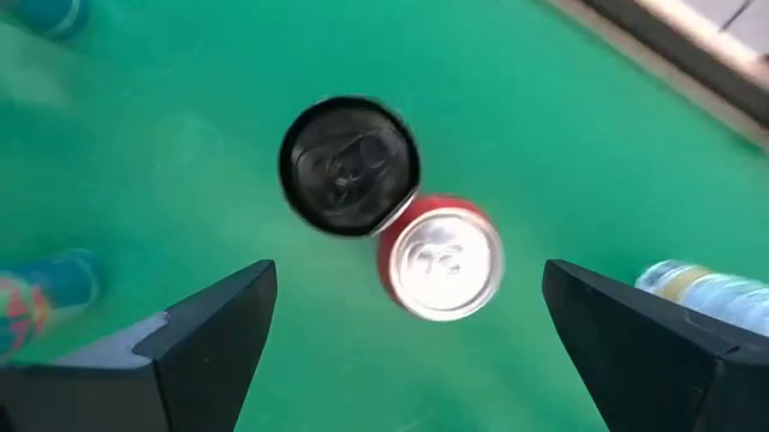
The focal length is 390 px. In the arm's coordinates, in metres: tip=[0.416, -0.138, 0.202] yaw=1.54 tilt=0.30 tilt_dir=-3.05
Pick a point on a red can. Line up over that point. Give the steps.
Red can: pixel (441, 256)
Going straight down, the gripper lands at: (411, 245)
Offset right in the picture ≈ 0.015 m
Offset up in the picture ≈ -0.006 m
Picture right, in the arm's axes = (cos(yaw), sin(yaw)) = (cos(1.54), sin(1.54)) = (0.031, 1.000)
Picture up, in the arm's axes = (-sin(yaw), cos(yaw)) = (-1.000, 0.031)
Move = offset right * picture right + offset up * picture up = 0.015 * (0.031, 1.000) + (-0.006) * (-1.000, 0.031) = (0.006, 0.015) m
New position = tip + move = (0.416, -0.138) + (0.006, 0.015) = (0.422, -0.123) m
Distance to move = sqrt(0.006^2 + 0.015^2) = 0.016 m
Lined up before moving (within 0.02 m)? 0.016 < 0.02, so yes
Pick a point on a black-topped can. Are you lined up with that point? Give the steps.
Black-topped can: pixel (351, 169)
Going straight down, the gripper lands at: (411, 245)
Offset right in the picture ≈ -0.025 m
Offset up in the picture ≈ 0.034 m
Picture right, in the arm's axes = (cos(yaw), sin(yaw)) = (cos(1.54), sin(1.54)) = (0.031, 1.000)
Picture up, in the arm's axes = (-sin(yaw), cos(yaw)) = (-1.000, 0.031)
Move = offset right * picture right + offset up * picture up = -0.025 * (0.031, 1.000) + 0.034 * (-1.000, 0.031) = (-0.035, -0.024) m
New position = tip + move = (0.416, -0.138) + (-0.035, -0.024) = (0.381, -0.162) m
Distance to move = sqrt((-0.035)^2 + (-0.024)^2) = 0.042 m
Lined up (within 0.02 m)? 0.042 >= 0.02, so no
